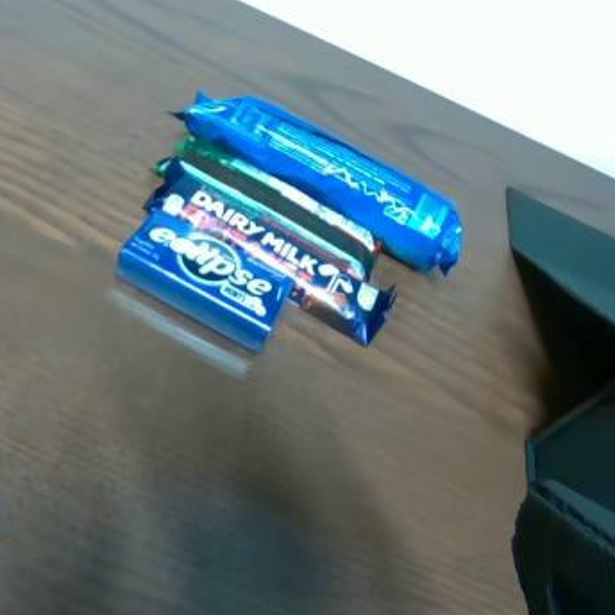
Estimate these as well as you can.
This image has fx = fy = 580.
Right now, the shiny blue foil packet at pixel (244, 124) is 273 mm from the gripper tips.
